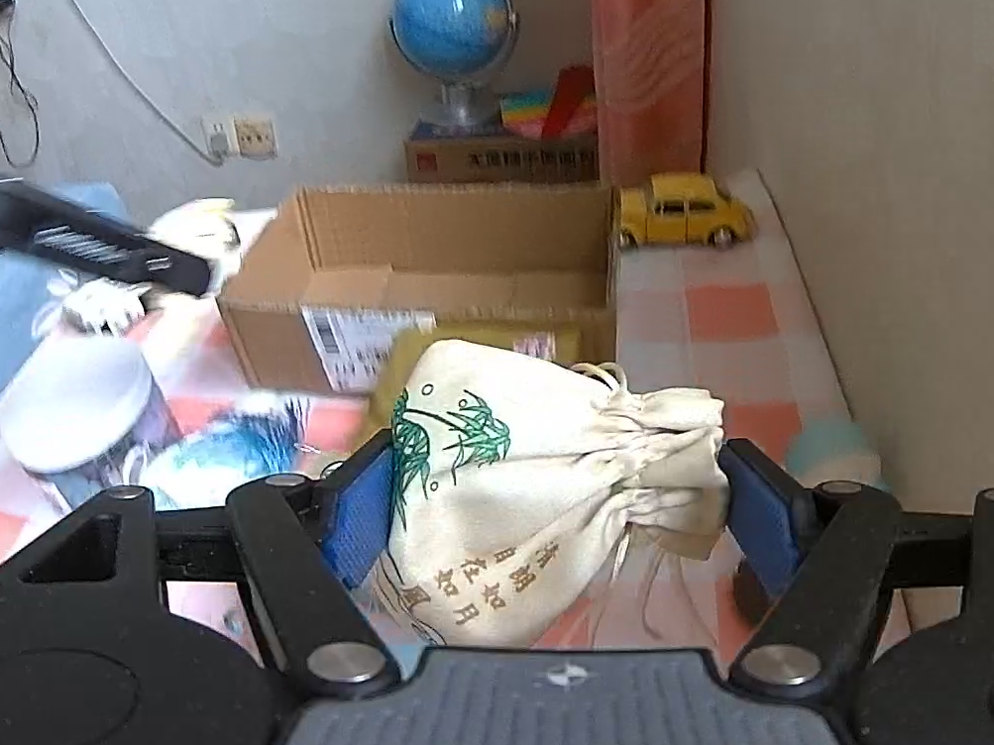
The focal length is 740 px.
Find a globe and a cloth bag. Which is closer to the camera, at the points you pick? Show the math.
Globe: pixel (451, 26), depth ≈ 110.4 cm
Cloth bag: pixel (528, 464), depth ≈ 12.4 cm
Depths: 12.4 < 110.4
Closer: cloth bag
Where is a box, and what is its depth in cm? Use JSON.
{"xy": [352, 266], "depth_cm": 51.8}
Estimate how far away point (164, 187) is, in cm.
149.9
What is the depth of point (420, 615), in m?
0.117
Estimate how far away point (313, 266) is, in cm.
51.6
